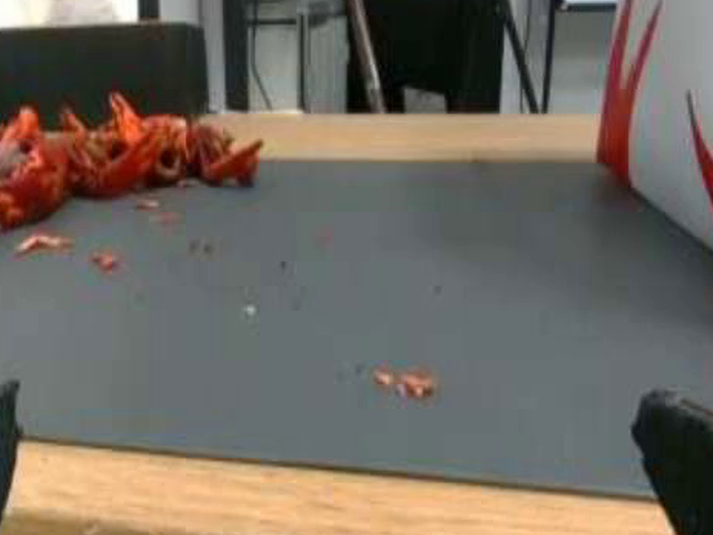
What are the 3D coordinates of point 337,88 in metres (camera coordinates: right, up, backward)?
(-0.075, 0.448, -2.607)

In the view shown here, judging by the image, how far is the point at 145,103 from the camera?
29.48 inches

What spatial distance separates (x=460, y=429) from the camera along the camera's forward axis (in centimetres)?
22.8

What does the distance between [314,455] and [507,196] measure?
0.995ft

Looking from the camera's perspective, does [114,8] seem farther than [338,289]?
Yes

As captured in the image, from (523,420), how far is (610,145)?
1.016 ft

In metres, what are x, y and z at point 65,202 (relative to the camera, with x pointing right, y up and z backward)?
(-0.190, 0.032, -0.472)

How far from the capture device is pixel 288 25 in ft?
6.061

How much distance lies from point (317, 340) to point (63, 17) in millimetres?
593

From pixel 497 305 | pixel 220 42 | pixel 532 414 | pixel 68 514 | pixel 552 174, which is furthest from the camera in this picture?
pixel 220 42

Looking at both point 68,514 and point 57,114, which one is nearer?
point 68,514

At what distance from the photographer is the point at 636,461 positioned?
214 mm

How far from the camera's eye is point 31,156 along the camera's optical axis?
449mm

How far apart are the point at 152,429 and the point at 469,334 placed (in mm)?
125

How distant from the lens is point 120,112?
22.52 inches

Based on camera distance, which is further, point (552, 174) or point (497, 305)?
point (552, 174)

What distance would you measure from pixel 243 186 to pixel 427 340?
0.842ft

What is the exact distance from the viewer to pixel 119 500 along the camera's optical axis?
193mm

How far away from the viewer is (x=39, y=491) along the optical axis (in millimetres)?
195

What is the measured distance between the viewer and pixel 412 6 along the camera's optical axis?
8.778 feet

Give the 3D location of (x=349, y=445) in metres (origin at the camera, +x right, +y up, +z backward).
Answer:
(-0.002, -0.039, -0.218)

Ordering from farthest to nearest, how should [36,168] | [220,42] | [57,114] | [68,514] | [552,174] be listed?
[220,42] > [57,114] > [552,174] > [36,168] > [68,514]

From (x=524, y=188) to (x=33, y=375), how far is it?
0.340 meters
